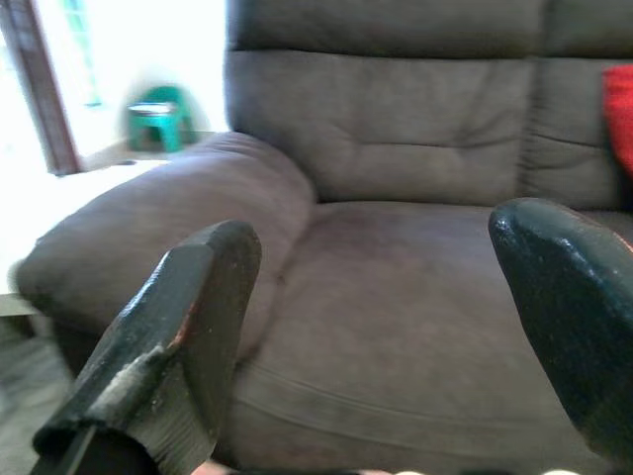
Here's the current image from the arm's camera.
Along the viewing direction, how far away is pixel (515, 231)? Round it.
Approx. 8 centimeters.
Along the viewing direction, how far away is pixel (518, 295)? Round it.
Approx. 9 centimeters.
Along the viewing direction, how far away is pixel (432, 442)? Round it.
Approx. 43 centimeters.
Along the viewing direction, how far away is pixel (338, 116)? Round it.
Approx. 84 centimeters.
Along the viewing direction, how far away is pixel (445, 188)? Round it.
Approx. 84 centimeters.
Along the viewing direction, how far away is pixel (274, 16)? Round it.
Approx. 83 centimeters.
